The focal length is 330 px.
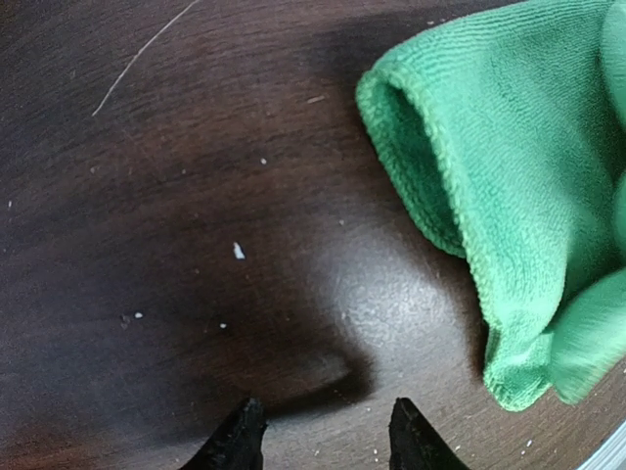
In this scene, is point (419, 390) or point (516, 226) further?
point (419, 390)

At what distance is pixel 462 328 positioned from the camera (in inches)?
4.22

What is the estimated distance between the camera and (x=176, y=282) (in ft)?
0.27

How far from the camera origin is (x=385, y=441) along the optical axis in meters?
0.11

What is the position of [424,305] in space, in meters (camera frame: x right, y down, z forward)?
(0.033, 0.019, 0.101)

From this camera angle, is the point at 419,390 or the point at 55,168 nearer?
the point at 55,168

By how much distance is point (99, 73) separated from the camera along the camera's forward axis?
0.07 meters

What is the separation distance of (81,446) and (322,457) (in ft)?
0.30

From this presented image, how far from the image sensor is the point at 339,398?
0.10 m

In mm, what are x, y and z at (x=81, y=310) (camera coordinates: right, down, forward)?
(-69, 19, 76)

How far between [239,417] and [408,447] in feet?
0.15

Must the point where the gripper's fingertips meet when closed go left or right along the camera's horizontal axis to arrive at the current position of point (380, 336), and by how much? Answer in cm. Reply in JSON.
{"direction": "right", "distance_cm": 1.7}

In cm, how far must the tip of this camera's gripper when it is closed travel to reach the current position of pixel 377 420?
2.6

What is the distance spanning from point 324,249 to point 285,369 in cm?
3.8

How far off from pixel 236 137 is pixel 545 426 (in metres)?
0.21

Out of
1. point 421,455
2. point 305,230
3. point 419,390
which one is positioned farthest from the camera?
point 419,390

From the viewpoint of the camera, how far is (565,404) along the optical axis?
0.475ft

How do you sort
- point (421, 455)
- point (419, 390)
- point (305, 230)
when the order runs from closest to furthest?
point (421, 455) → point (305, 230) → point (419, 390)

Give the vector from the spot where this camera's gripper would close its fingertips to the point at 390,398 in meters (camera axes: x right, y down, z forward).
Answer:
(0.023, 0.001, 0.013)

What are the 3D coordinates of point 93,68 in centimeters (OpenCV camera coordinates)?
(-6.0, -4.7, 6.4)

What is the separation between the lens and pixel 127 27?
0.06 metres

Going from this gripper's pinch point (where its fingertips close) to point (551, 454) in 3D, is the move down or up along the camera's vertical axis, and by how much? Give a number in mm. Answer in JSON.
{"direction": "down", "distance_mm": 94}

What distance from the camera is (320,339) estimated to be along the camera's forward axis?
95 mm

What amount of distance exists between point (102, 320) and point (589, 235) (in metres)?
0.17

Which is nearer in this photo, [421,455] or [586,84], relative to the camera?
[421,455]

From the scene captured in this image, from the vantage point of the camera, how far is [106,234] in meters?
0.07

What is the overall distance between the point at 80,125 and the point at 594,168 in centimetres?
17.8
